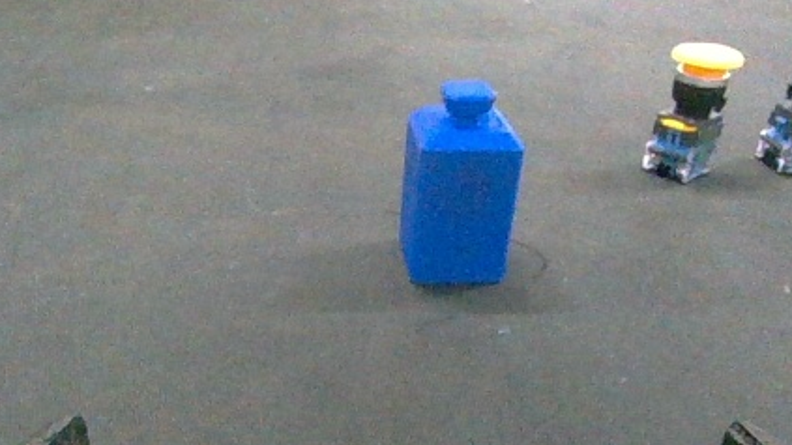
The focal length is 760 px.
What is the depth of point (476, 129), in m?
0.334
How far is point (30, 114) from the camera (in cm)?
56.1
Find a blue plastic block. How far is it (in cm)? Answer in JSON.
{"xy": [461, 174], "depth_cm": 33.3}
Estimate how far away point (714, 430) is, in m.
0.284
